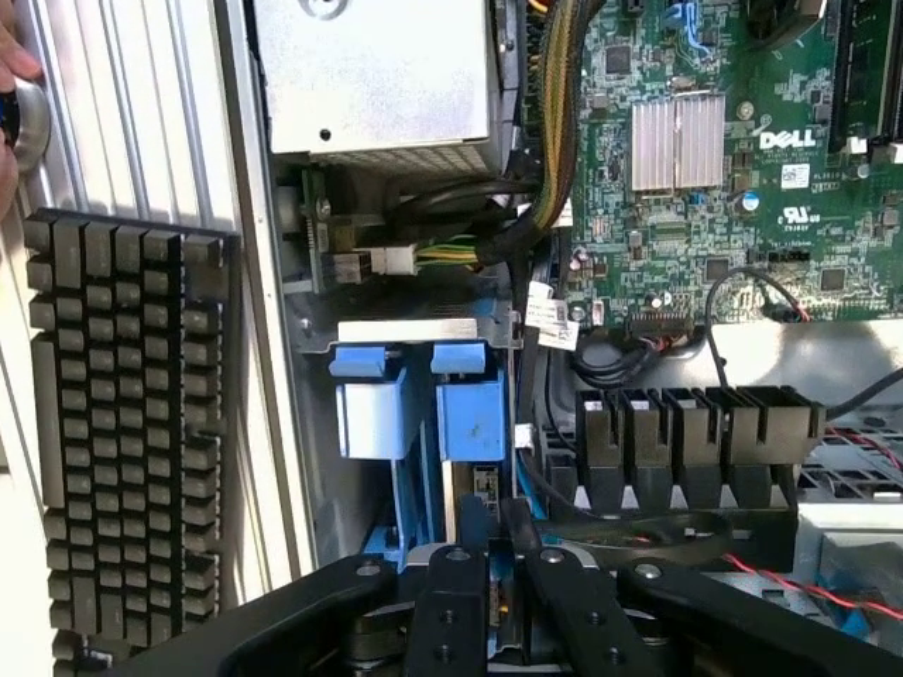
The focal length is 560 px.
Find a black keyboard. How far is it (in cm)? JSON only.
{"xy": [133, 309], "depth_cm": 32.7}
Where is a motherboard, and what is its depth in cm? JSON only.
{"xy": [735, 148], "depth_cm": 27.8}
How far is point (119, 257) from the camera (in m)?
0.316
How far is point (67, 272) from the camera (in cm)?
32.3
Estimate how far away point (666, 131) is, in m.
0.272
